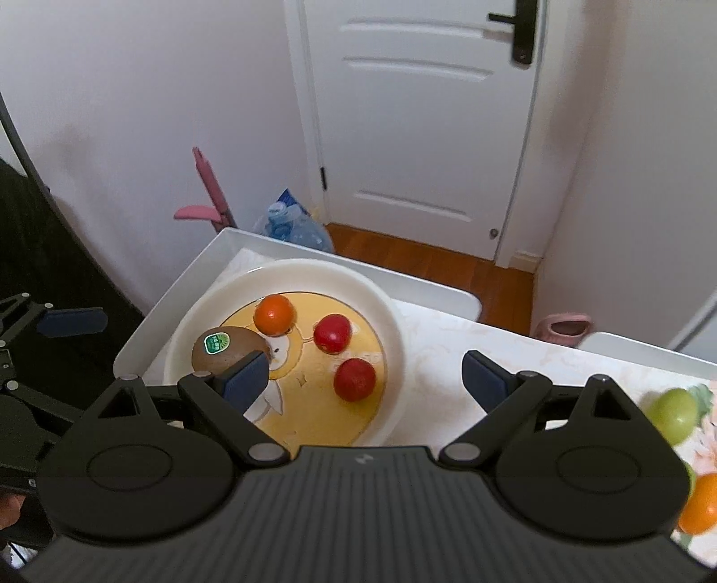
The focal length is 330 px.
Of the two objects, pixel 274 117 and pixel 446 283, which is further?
pixel 446 283

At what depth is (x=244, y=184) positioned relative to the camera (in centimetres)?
101.6

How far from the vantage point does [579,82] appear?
2.288ft

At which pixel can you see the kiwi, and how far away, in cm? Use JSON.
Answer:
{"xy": [224, 348], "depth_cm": 23.7}

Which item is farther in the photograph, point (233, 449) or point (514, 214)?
point (514, 214)

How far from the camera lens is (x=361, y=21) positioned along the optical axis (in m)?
0.834

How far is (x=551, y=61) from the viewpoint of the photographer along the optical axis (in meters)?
0.692

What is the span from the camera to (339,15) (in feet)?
2.739

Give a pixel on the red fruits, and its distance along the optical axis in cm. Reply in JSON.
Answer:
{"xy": [332, 333], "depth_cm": 26.1}

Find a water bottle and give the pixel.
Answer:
[291, 222]

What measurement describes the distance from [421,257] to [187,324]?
3.970 ft

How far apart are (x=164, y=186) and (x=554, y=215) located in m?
1.256

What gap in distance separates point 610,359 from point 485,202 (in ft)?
3.305

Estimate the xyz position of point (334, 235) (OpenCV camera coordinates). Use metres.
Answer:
(-0.127, -0.184, 1.517)

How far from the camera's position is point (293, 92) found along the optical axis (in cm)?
108.5

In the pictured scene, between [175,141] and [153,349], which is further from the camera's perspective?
[175,141]

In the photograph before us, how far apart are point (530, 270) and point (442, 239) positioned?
40.7cm

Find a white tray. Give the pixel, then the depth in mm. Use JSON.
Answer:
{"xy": [179, 292], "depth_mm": 294}

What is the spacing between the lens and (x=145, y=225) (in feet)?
2.271

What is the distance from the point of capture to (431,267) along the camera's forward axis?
4.467 ft

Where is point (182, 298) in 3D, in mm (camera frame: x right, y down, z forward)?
(-178, 23, 297)
